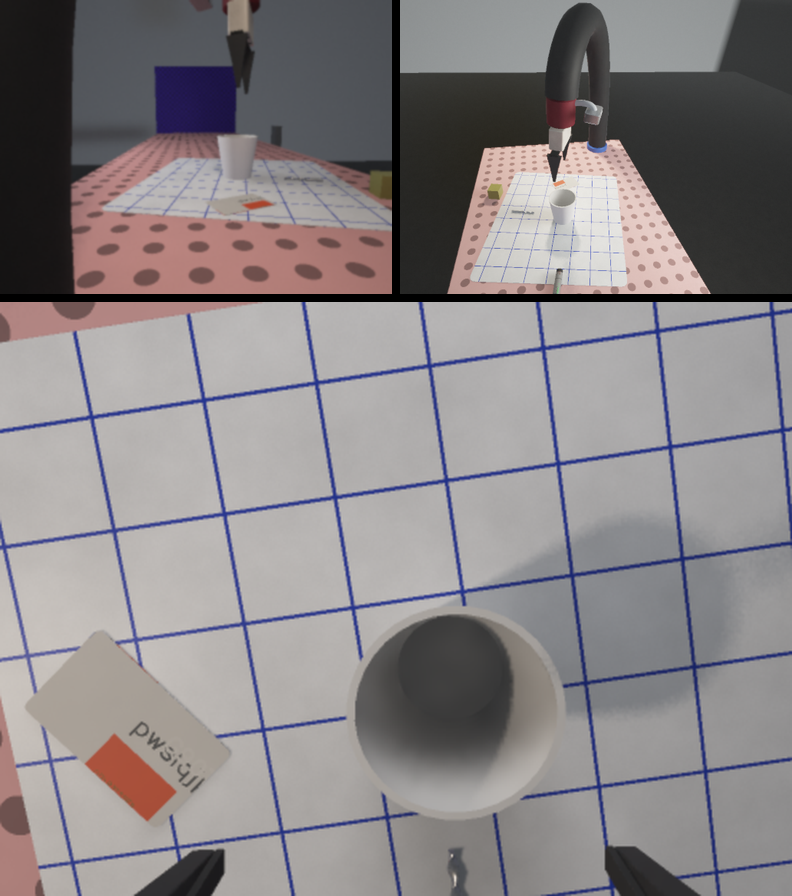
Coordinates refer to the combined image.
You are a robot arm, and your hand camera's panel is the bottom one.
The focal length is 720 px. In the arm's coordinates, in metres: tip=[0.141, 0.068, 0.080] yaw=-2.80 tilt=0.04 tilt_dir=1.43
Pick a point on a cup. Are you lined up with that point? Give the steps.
Cup: pixel (456, 713)
Where the gripper would land: (423, 691)
Offset right in the image ≈ 0.015 m
Offset up in the image ≈ -0.011 m
Image right, in the arm's axes = (cos(yaw), sin(yaw)) = (cos(-2.80), sin(-2.80)) = (-0.942, -0.335)
Image up, in the arm's axes = (-sin(yaw), cos(yaw)) = (0.335, -0.942)
Move = offset right * image right + offset up * image up = 0.015 * (-0.942, -0.335) + (-0.011) * (0.335, -0.942) = (-0.018, 0.005) m
Target = tip + move = (0.141, 0.068) + (-0.018, 0.005) = (0.123, 0.073) m
Length of the move = sqrt((-0.018)^2 + 0.005^2) = 0.019 m
Lined up (within 0.02 m)? 0.019 < 0.02, so yes
